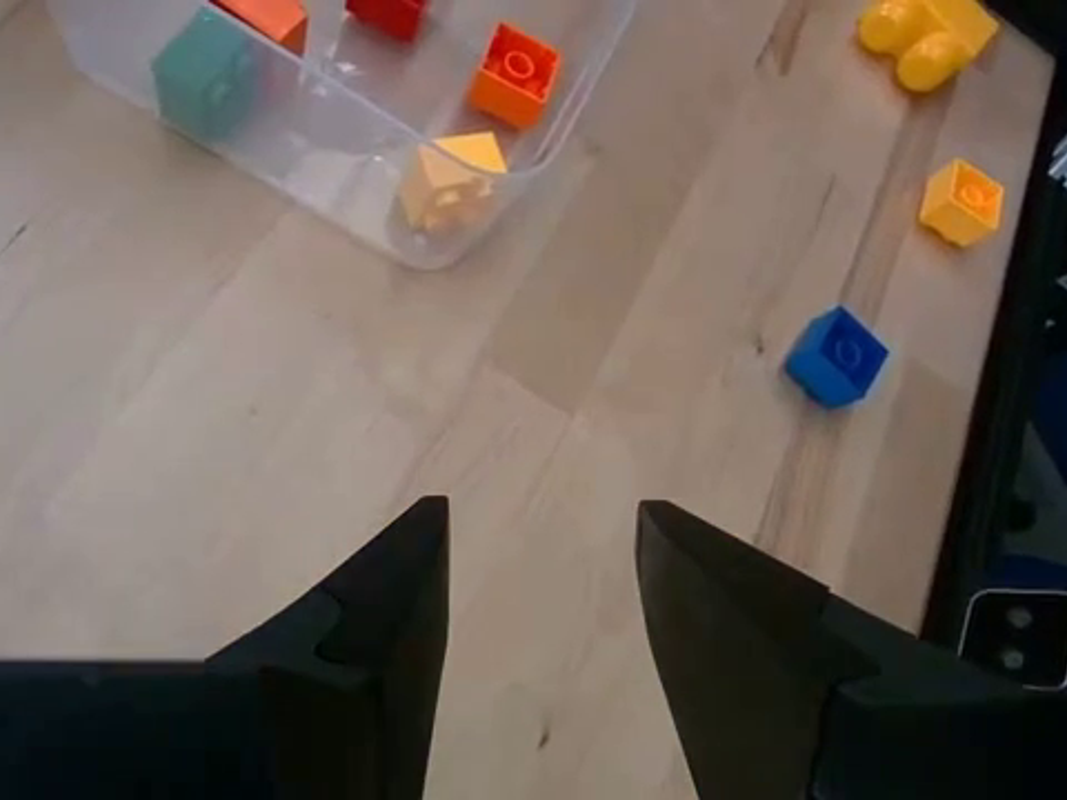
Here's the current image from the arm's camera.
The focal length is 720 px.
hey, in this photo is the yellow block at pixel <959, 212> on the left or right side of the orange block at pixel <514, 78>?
right
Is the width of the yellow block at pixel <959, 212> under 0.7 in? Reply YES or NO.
NO.
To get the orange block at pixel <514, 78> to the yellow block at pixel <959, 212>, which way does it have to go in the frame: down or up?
down
